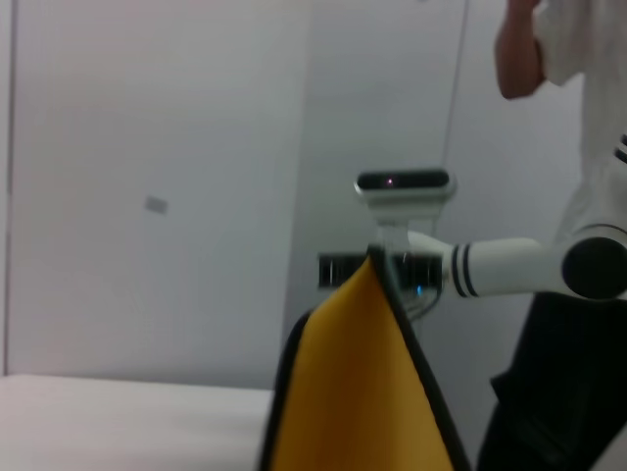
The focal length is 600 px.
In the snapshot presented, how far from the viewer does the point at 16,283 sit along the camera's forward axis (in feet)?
2.74

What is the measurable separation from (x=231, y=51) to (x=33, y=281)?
0.42 m

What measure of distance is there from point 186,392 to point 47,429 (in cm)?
19.0

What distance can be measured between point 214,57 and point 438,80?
2.726 feet

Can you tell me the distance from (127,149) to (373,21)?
843mm

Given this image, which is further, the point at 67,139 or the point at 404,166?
the point at 404,166

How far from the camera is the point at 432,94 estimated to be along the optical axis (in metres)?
1.51

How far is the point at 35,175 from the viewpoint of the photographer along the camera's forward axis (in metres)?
0.81

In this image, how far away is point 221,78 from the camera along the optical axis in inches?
32.95

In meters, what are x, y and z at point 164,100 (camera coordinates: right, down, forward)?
(-0.197, -0.190, 0.828)

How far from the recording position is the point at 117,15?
797 mm

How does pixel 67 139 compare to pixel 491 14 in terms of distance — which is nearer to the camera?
pixel 67 139

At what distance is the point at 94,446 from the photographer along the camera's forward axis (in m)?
0.69

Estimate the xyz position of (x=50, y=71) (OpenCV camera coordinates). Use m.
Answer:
(-0.338, -0.220, 0.794)

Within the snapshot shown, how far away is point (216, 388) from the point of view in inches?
34.35

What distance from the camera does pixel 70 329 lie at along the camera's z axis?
0.86 m
